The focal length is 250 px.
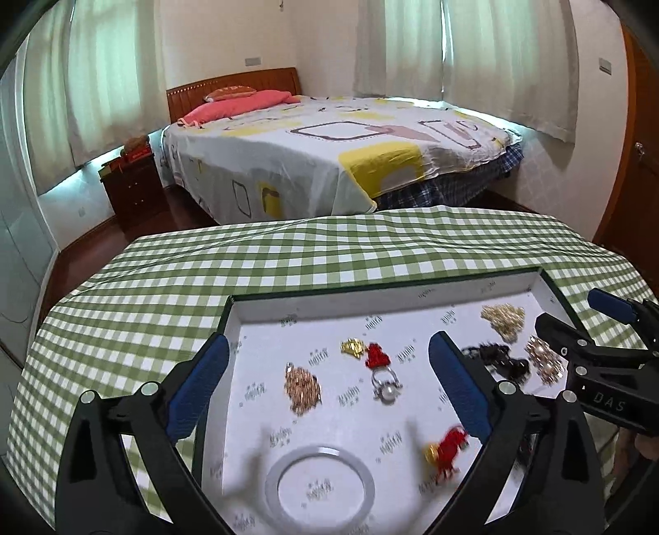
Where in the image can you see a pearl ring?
(386, 387)

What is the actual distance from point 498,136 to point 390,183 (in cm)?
99.7

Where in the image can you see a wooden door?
[634, 165]

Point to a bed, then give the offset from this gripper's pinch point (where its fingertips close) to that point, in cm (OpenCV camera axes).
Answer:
(338, 152), offset (1.5, -22.9, 27.7)

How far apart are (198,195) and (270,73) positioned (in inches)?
69.83

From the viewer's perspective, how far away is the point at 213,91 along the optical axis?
1.573 metres

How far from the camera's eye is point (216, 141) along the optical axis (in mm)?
718

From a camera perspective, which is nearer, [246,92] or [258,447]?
[258,447]

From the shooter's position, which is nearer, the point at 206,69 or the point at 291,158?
the point at 291,158

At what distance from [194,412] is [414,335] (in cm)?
18.3

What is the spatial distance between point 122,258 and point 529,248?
0.711 m

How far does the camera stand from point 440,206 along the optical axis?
39.7cm

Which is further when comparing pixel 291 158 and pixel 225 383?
pixel 291 158

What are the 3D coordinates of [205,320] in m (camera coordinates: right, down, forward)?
(-0.126, 0.056, 0.232)

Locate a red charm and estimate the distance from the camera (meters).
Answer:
(377, 355), 0.190 meters

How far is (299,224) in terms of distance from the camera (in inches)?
14.38

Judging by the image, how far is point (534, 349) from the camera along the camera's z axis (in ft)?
0.556

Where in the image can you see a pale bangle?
(321, 486)

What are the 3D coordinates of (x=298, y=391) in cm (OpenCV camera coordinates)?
(-2.3, 9.4, 17.2)

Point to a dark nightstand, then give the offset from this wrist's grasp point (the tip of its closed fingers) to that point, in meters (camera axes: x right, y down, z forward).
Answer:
(132, 185), offset (-1.441, -0.619, 1.241)

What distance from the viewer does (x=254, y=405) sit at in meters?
0.165

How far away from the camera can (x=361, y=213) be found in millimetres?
410

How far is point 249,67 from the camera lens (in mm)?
1822
